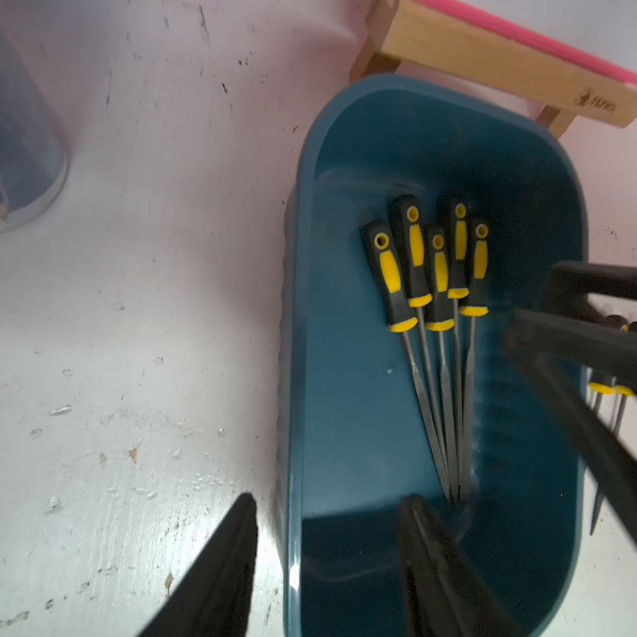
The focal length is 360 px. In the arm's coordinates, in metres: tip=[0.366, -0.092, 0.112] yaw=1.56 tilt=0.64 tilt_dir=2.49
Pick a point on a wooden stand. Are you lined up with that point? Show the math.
Wooden stand: pixel (416, 34)
Spot straight below the gripper: (288, 468)
Gap right in the picture ≈ 0.062 m
Gap up in the picture ≈ 0.170 m
Picture right, in the arm's axes = (cos(yaw), sin(yaw)) = (cos(1.56), sin(1.56)) = (0.011, 1.000)
Picture up, in the arm's axes = (-sin(yaw), cos(yaw)) = (-1.000, 0.011)
Move = gap right · picture right + gap up · picture up = 0.062 · (0.011, 1.000) + 0.170 · (-1.000, 0.011) = (-0.169, 0.064) m
Goal = tip + move = (0.366, -0.092) + (-0.169, 0.064) = (0.197, -0.028) m
Length of the move = √((-0.169)² + 0.064²) = 0.181 m
Lined up (within 0.02 m)? 0.181 ≥ 0.02, so no
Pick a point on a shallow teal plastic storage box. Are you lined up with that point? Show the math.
Shallow teal plastic storage box: pixel (402, 136)
Spot straight below the gripper: (288, 468)
Gap right in the picture ≈ 0.069 m
Gap up in the picture ≈ 0.137 m
Picture right, in the arm's axes = (cos(yaw), sin(yaw)) = (cos(1.56), sin(1.56)) = (0.011, 1.000)
Picture up, in the arm's axes = (-sin(yaw), cos(yaw)) = (-1.000, 0.011)
Move = gap right · picture right + gap up · picture up = 0.069 · (0.011, 1.000) + 0.137 · (-1.000, 0.011) = (-0.136, 0.071) m
Goal = tip + move = (0.366, -0.092) + (-0.136, 0.071) = (0.230, -0.021) m
Length of the move = √((-0.136)² + 0.071²) = 0.153 m
Lined up (within 0.02 m)? 0.153 ≥ 0.02, so no
